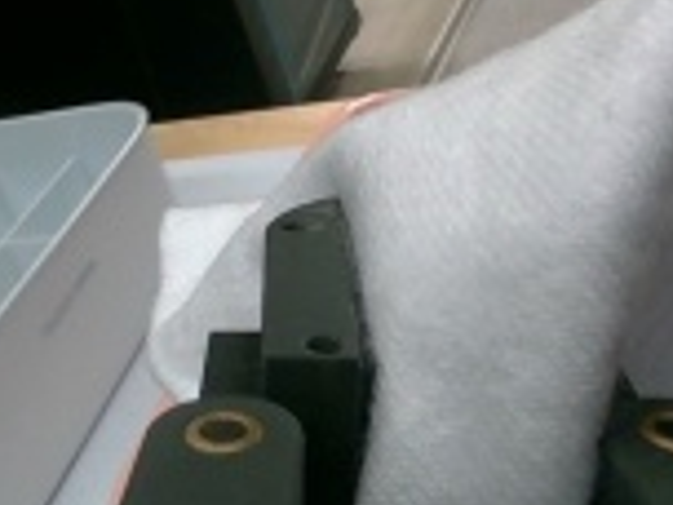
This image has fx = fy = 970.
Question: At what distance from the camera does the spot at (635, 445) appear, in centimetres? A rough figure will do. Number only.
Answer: 7

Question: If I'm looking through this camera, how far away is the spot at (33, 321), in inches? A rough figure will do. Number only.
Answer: 14

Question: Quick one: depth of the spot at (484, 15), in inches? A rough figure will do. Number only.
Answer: 89

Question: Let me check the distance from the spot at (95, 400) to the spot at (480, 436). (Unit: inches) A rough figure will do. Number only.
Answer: 13

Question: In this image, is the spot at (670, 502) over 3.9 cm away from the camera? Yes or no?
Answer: Yes

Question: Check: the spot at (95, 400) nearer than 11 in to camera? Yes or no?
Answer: No

